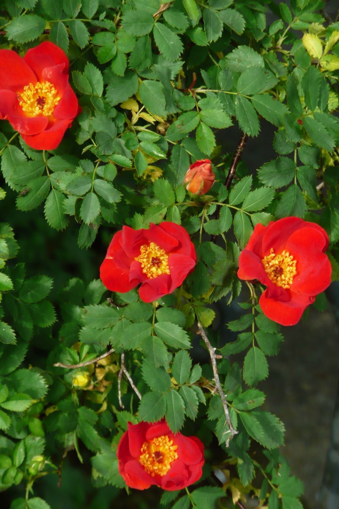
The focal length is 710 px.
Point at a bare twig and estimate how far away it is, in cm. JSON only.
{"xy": [218, 382], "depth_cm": 38.1}
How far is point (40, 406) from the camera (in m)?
0.444
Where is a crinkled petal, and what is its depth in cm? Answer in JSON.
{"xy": [309, 261], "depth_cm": 37.5}
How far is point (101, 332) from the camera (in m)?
0.406
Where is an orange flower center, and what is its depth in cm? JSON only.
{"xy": [158, 455], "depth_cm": 41.7}
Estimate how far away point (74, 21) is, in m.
0.365
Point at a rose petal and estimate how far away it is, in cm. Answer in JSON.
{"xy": [45, 58], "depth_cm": 36.2}
